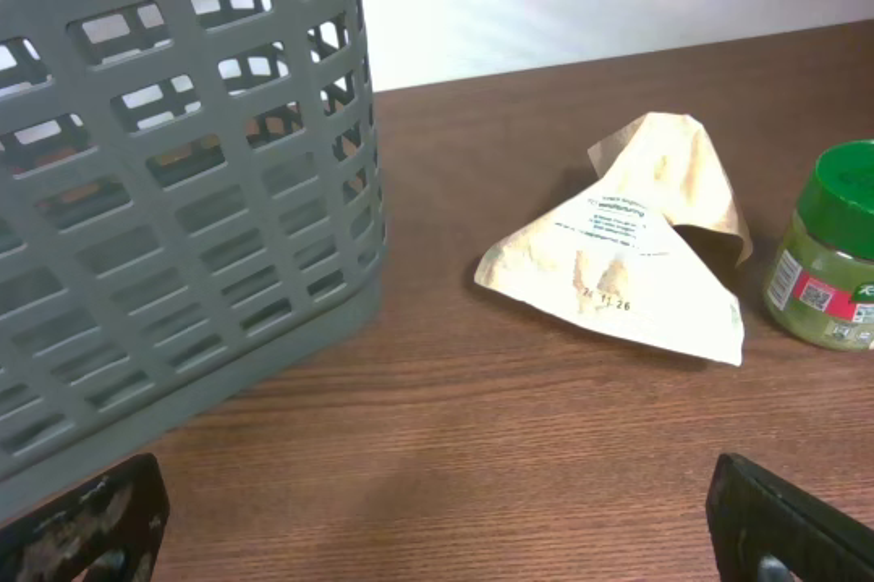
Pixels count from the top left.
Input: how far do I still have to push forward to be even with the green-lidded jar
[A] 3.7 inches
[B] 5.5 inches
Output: [B] 5.5 inches
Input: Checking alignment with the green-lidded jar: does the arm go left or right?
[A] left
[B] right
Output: [B] right
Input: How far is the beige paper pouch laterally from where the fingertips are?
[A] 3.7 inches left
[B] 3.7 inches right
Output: [B] 3.7 inches right
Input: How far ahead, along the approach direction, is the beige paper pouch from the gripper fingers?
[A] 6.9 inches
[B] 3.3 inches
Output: [A] 6.9 inches
